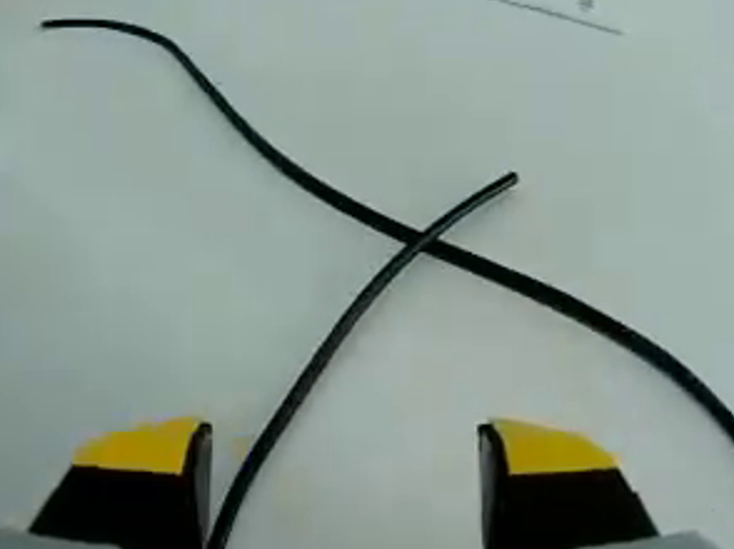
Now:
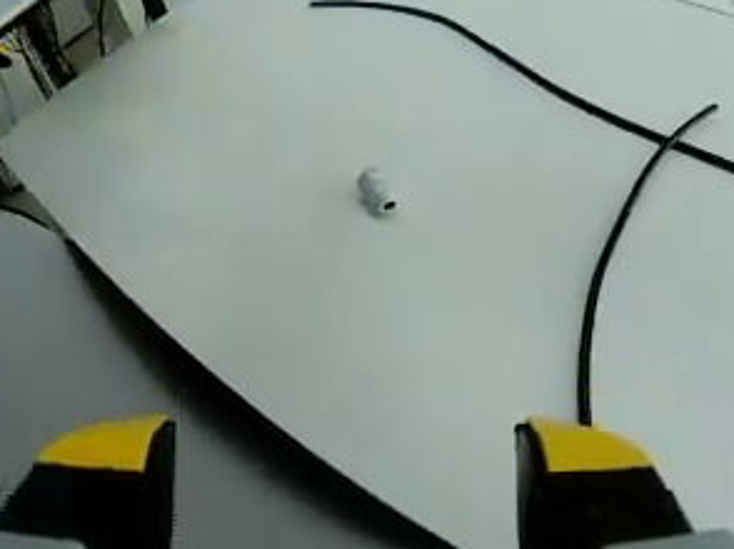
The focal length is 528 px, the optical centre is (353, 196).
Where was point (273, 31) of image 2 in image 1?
[2, 62]
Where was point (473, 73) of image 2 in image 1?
[178, 124]
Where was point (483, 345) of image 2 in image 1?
out of view
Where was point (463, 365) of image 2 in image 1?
out of view
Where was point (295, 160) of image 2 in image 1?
out of view
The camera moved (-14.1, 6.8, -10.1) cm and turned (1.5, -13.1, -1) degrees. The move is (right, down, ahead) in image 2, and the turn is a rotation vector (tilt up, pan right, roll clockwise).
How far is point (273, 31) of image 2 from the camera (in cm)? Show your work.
Match in image 1: (2, 62)
Lens distortion: too large to triangulate
Estimated depth ≈ 58.6 cm
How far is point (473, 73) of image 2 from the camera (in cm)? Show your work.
Match in image 1: (178, 124)
Lens distortion: too large to triangulate
Estimated depth ≈ 44.6 cm
